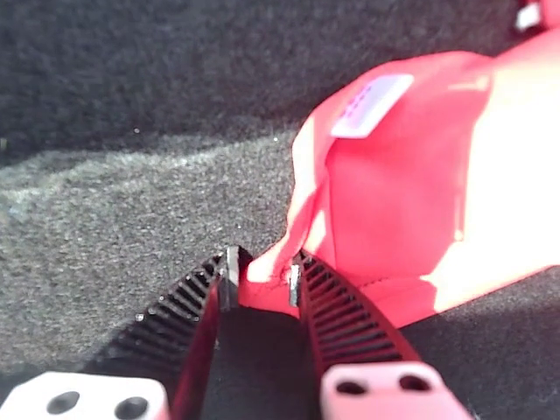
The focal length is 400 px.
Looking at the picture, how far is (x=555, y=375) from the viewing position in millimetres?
151

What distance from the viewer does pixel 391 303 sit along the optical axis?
0.129 metres

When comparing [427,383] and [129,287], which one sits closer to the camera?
[427,383]

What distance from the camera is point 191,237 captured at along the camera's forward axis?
0.394 ft

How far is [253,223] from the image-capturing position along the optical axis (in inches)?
4.72

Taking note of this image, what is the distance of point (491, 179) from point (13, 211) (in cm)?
14.0

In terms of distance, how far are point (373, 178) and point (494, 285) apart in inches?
2.11

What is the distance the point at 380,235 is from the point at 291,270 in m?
0.030

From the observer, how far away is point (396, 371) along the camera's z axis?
0.261ft

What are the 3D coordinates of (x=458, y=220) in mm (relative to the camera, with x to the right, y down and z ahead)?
(59, 5, 125)

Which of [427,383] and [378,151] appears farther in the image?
[378,151]

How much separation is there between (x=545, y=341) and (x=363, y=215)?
83 millimetres

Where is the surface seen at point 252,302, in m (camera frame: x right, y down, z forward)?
(-0.006, 0.032, 0.128)

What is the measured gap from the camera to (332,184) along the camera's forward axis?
121 mm

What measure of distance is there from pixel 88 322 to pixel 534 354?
157 mm

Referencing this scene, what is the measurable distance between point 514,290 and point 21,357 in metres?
0.169

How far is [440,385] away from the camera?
0.076 m

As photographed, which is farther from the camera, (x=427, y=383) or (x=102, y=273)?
(x=102, y=273)

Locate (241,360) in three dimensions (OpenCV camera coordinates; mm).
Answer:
(-10, 55, 140)

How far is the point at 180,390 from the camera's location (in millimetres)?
81

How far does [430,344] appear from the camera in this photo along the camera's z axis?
0.459 ft
